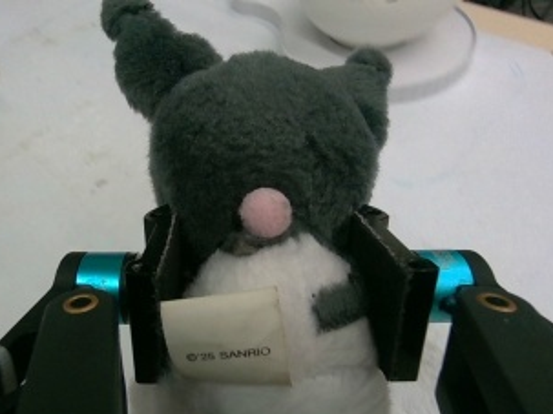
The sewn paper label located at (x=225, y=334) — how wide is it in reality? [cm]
2.1 centimeters

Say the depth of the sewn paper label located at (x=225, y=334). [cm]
6.9 centimeters

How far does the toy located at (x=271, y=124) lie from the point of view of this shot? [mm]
79 millimeters

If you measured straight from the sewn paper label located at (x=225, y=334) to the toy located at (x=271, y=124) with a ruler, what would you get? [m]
0.041 meters

